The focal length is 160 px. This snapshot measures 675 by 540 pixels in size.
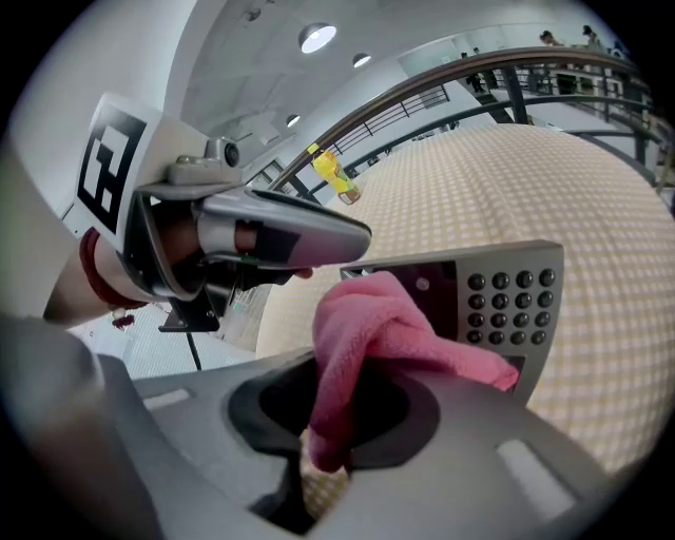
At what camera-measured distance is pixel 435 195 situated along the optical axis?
0.952ft

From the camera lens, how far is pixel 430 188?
31.3 cm

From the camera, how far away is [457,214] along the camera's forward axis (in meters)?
0.229

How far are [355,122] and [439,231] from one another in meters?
0.846

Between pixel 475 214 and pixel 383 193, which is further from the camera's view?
pixel 383 193

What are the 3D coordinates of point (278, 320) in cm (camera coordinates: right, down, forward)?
(-16.9, 14.7, 42.3)

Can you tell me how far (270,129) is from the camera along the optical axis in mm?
3154

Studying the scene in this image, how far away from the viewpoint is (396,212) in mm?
351

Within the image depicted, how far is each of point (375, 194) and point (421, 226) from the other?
0.831 feet

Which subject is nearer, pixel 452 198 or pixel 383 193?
pixel 452 198

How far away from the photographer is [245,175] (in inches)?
146.01

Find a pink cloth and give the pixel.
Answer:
[390, 327]

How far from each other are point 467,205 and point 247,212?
32.0 cm

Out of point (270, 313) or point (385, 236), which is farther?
point (270, 313)

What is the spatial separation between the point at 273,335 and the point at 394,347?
0.409 metres

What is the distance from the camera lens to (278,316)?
43.3cm

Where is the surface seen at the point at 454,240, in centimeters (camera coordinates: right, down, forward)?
(17.6, -4.1, 21.1)

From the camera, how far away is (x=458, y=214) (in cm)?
22.8
